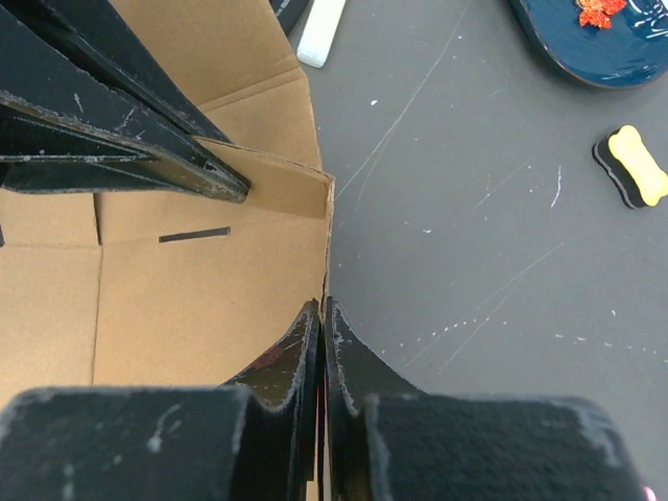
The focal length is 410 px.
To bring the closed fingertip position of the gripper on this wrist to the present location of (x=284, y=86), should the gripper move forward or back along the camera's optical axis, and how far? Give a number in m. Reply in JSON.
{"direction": "forward", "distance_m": 0.036}

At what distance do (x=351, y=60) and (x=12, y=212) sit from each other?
26.3 cm

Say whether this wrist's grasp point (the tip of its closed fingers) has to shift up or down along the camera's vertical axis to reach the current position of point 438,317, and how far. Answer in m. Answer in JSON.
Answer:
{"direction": "down", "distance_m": 0.030}

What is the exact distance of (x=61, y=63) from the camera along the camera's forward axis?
9.2 cm

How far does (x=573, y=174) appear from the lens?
1.198ft

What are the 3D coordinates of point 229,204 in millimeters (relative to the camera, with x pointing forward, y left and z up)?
(209, 53, 26)

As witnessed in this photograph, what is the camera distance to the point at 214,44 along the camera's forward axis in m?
0.177

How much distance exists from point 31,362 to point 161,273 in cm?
10.0

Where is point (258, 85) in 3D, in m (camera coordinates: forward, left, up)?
(0.189, 0.035, 0.078)

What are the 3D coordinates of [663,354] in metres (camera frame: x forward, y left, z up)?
(0.362, -0.295, -0.090)

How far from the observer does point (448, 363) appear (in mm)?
317

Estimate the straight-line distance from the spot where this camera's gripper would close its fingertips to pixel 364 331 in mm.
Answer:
164

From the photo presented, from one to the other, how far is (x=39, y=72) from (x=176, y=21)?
0.102 metres

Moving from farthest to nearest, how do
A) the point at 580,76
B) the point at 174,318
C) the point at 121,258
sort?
1. the point at 580,76
2. the point at 121,258
3. the point at 174,318

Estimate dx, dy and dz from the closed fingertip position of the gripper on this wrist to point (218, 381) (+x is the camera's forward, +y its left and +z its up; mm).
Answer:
(53, 53, -43)

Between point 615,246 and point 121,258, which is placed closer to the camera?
point 121,258

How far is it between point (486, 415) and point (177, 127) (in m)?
0.122

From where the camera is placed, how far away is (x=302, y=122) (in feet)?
0.597

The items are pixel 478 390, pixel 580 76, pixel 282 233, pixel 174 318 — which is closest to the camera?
pixel 282 233

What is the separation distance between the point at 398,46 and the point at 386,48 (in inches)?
0.42

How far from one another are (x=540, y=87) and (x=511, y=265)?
169 mm

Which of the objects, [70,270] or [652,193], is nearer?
[70,270]

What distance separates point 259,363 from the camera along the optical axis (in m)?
0.090

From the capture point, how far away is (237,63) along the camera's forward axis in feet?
0.598

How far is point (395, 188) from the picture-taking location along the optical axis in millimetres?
326

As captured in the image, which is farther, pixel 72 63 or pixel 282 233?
pixel 282 233

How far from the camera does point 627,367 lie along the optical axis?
35.2cm
